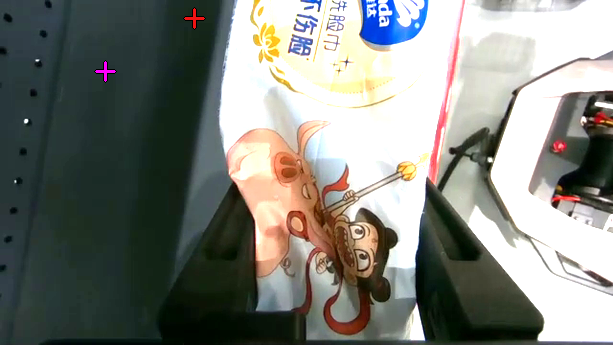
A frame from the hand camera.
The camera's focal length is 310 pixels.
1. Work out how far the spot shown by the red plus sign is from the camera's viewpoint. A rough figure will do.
The camera is 0.25 m from the spot shown by the red plus sign.
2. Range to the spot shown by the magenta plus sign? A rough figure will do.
Close to 0.27 m.
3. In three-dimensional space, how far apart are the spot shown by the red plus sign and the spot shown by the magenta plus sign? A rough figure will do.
~0.09 m
